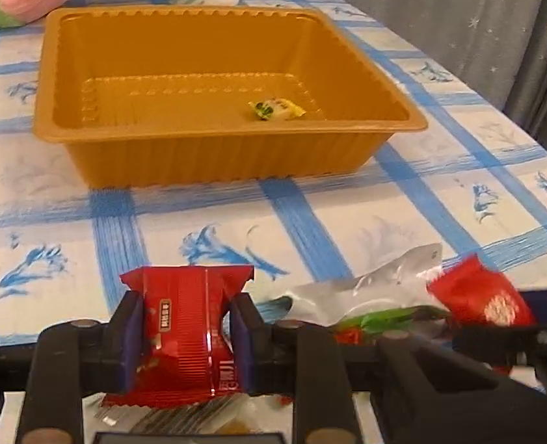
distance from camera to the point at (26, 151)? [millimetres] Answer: Around 327mm.
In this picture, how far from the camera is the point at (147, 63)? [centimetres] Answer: 42.5cm.
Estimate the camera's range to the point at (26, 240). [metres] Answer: 0.267m, roughly.
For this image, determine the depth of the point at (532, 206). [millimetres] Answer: I'd estimate 399mm.
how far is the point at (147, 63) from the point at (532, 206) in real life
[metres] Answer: The distance is about 0.381m.
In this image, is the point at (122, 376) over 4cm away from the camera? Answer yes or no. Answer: Yes
